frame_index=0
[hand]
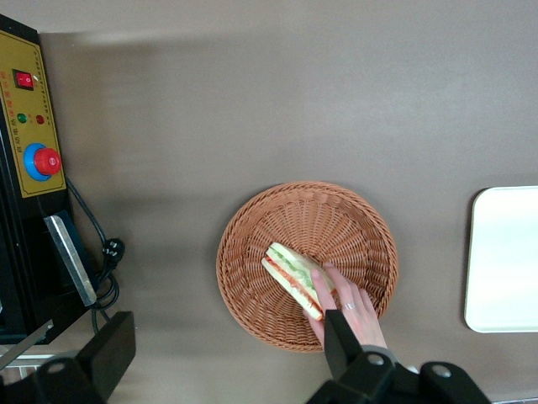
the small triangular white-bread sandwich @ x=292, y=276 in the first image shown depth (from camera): 50 centimeters
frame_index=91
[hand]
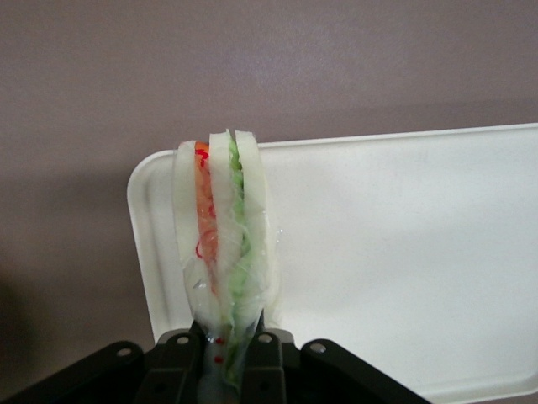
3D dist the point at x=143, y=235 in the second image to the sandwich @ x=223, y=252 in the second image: 14 centimeters
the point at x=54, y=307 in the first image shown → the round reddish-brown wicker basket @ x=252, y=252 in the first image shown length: 33 centimeters
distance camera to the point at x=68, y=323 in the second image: 27 centimeters
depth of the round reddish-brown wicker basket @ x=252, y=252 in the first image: 57 centimeters
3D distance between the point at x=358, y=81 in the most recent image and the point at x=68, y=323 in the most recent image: 30 centimeters
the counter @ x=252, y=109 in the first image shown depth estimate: 54 centimeters
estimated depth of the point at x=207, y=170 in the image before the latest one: 56 centimeters
